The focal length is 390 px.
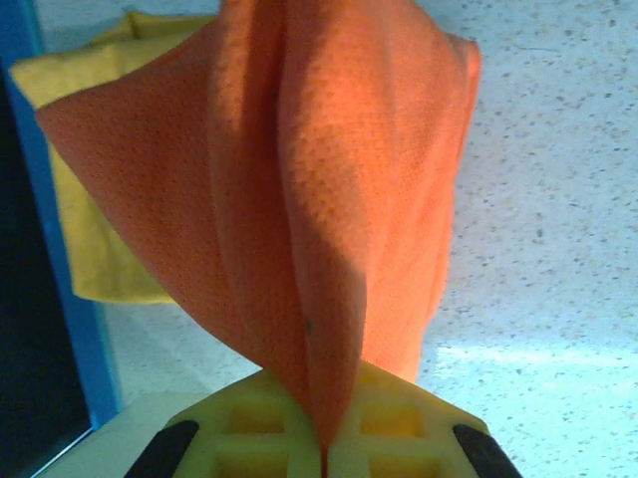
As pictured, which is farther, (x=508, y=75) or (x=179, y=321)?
(x=179, y=321)

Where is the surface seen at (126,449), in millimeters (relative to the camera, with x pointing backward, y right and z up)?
(-311, -156, -171)

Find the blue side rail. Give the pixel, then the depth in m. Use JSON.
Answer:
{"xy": [75, 330], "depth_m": 0.416}

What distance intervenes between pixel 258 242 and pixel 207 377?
34.3cm

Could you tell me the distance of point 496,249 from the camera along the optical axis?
0.27m

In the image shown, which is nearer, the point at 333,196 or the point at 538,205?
the point at 333,196

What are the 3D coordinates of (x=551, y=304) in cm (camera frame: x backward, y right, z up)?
(-26.8, 16.2, -4.6)

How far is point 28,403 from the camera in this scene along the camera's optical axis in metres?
0.38

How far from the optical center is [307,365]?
70mm

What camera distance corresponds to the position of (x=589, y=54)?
231mm

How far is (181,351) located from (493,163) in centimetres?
31.9

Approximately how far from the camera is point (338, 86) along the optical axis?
68mm

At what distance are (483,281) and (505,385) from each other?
3.32 inches

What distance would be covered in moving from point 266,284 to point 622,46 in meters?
0.27

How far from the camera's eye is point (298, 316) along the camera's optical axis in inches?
2.83

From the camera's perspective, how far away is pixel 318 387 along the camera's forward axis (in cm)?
6.8

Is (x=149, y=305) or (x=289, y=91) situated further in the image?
(x=149, y=305)

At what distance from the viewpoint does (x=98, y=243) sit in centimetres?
34.4
